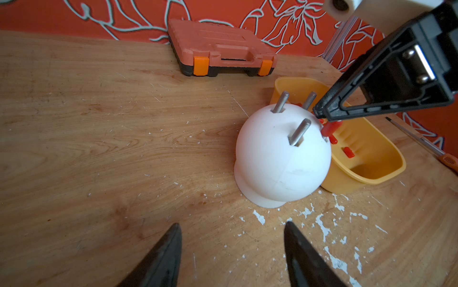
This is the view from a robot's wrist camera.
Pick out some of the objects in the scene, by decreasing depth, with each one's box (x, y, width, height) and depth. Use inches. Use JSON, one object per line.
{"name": "red tool case", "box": [168, 19, 109, 58], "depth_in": 14.0}
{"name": "metal pin", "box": [272, 91, 18, 22], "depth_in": 6.5}
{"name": "white ball", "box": [234, 104, 97, 104], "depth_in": 6.4}
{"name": "metal pin", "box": [289, 118, 22, 28], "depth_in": 5.7}
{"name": "metal pin", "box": [402, 49, 13, 10], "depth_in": 5.4}

